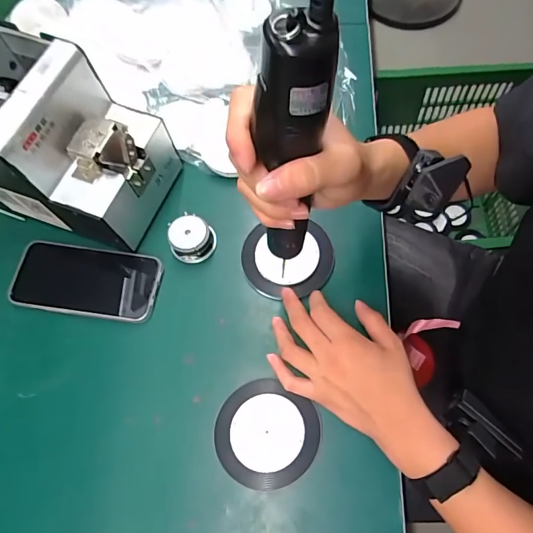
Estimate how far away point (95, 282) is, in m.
0.424
